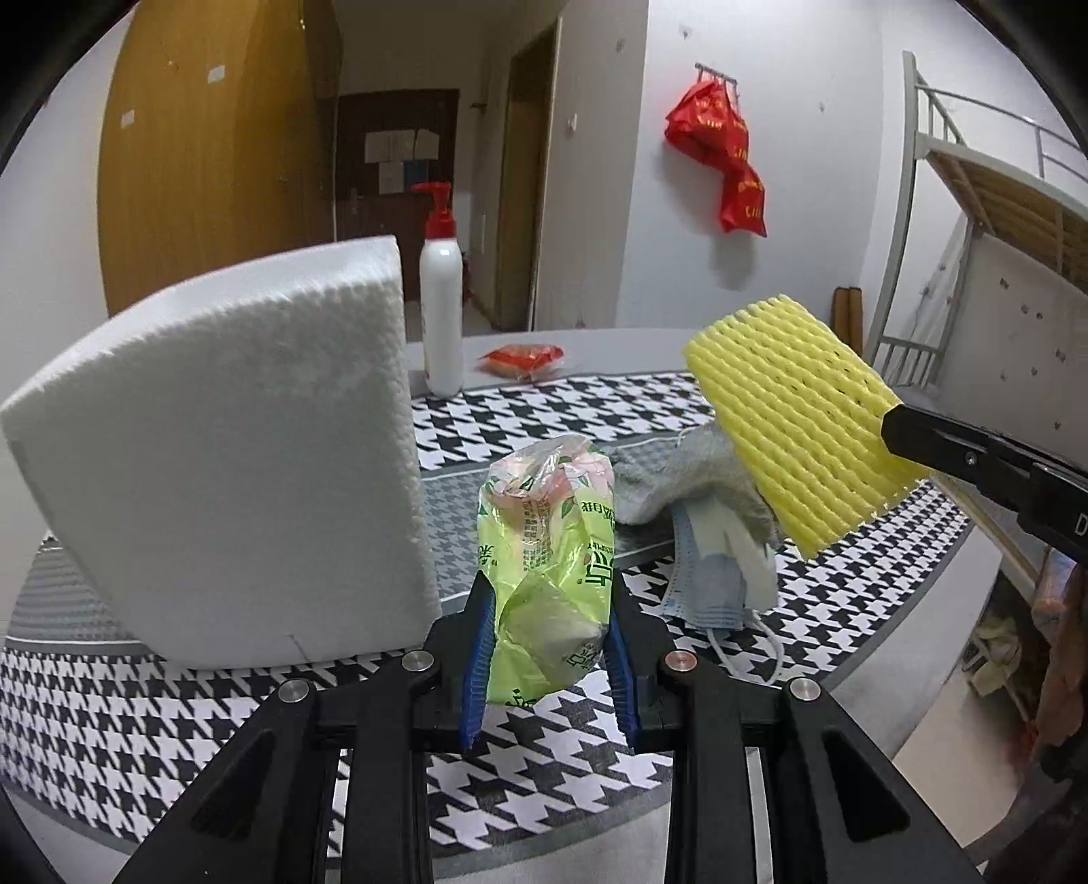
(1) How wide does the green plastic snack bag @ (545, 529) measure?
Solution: The green plastic snack bag @ (545, 529): about 37 millimetres.
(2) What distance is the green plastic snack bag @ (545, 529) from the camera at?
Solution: 122 millimetres from the camera.
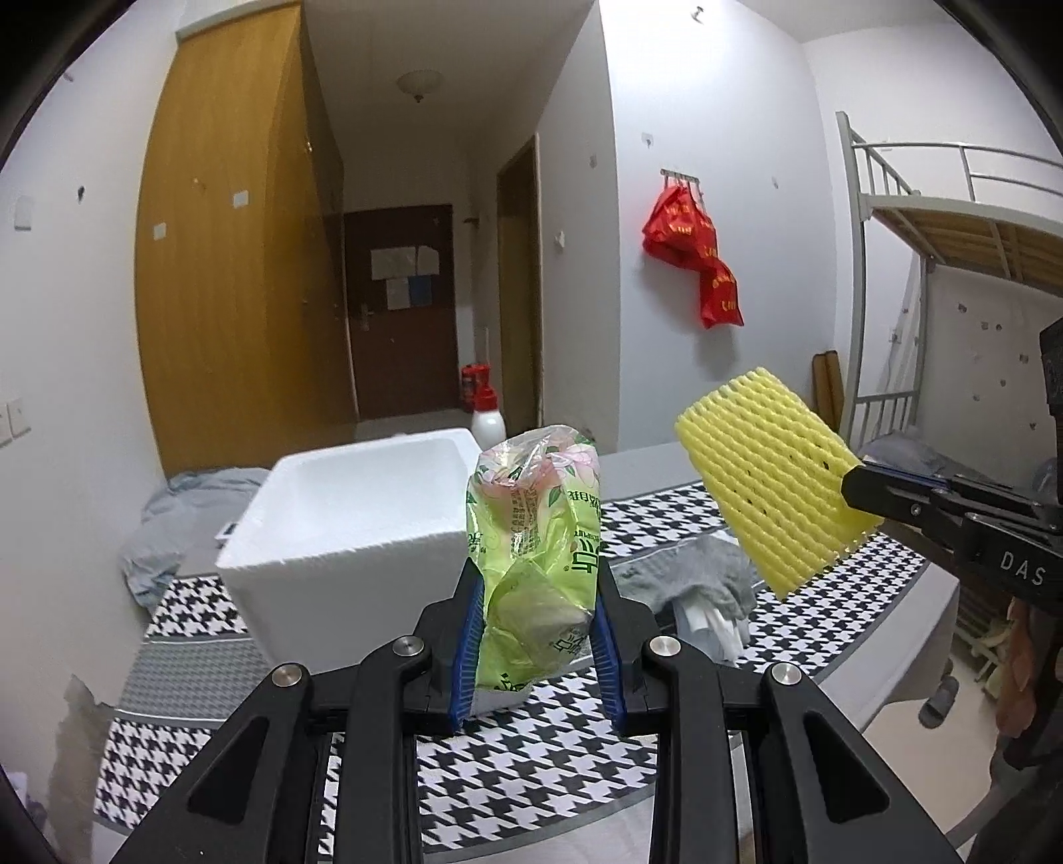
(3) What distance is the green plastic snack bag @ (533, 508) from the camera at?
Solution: 122 millimetres from the camera.
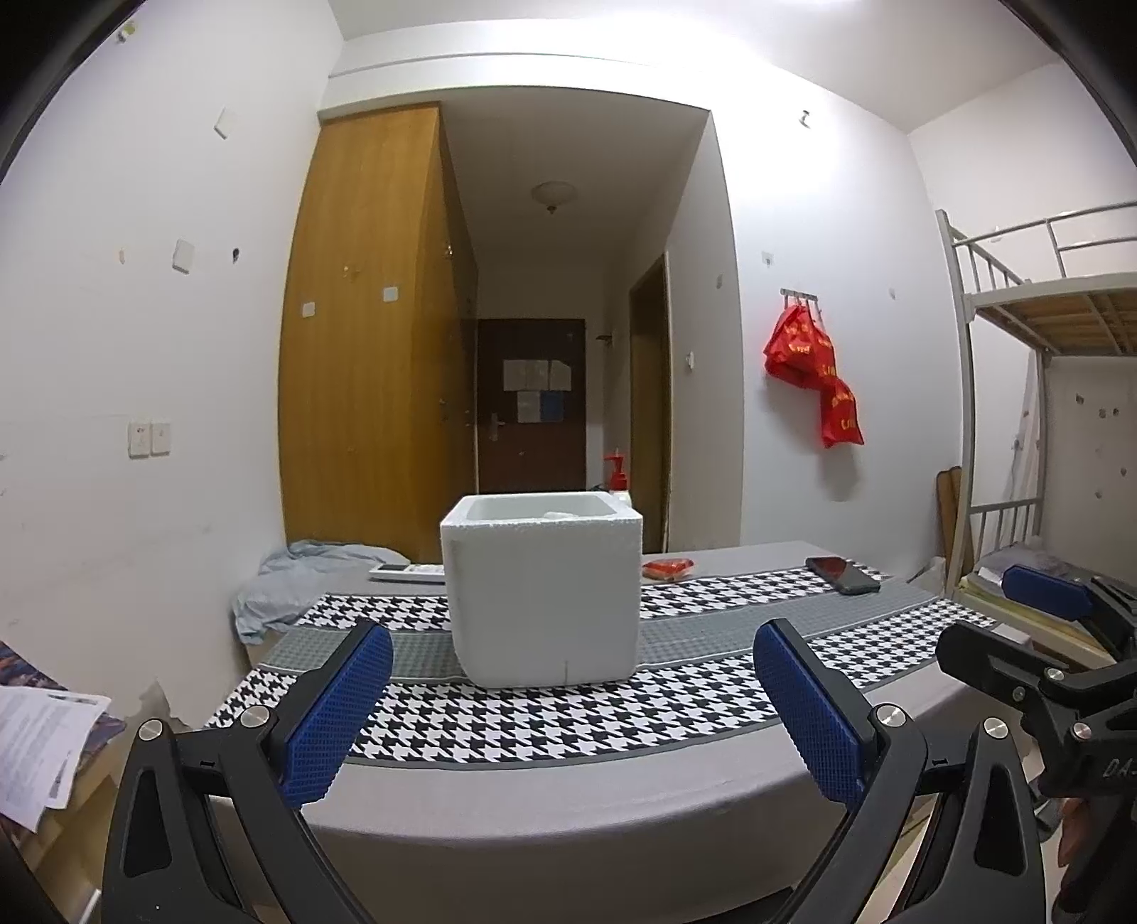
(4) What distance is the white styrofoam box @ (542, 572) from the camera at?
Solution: 368 millimetres from the camera.
